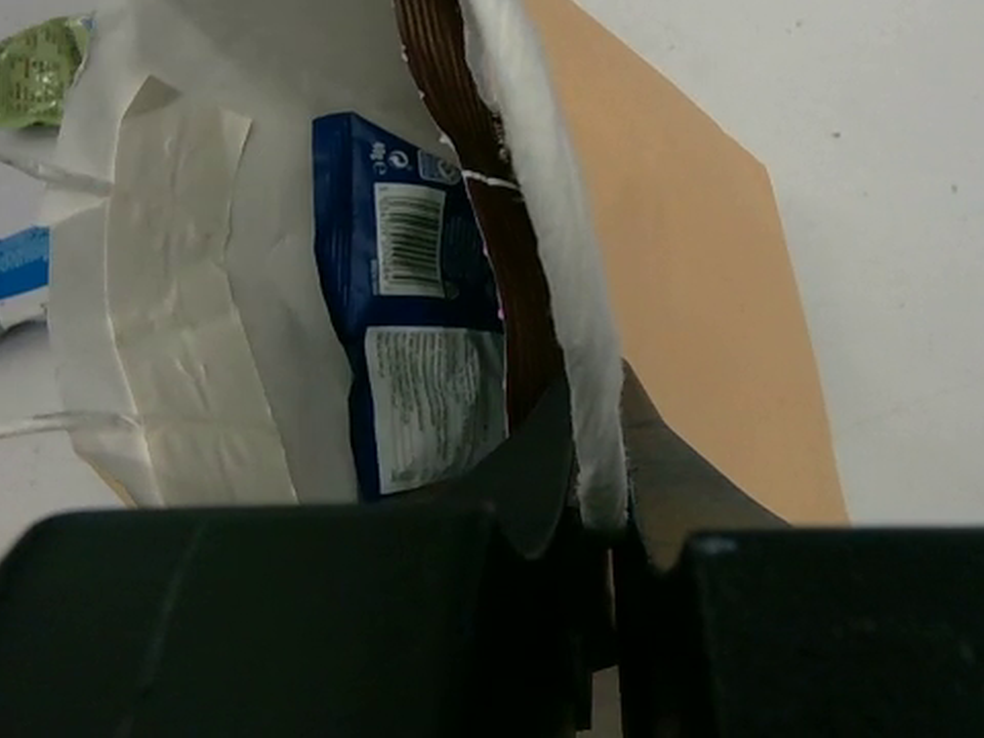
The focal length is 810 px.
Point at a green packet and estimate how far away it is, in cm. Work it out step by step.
Location: (37, 64)
Endpoints: (15, 35), (15, 128)
Span in pixels = 128 - 35 = 93 px
Real span: about 5.1 cm
Depth = focal length * real span / span in pixels = 810 * 5.1 / 93 = 44.4 cm
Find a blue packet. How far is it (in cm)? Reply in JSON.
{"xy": [370, 173], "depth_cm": 25.9}
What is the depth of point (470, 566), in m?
0.035
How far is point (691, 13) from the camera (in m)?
0.515
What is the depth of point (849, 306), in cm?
44.6
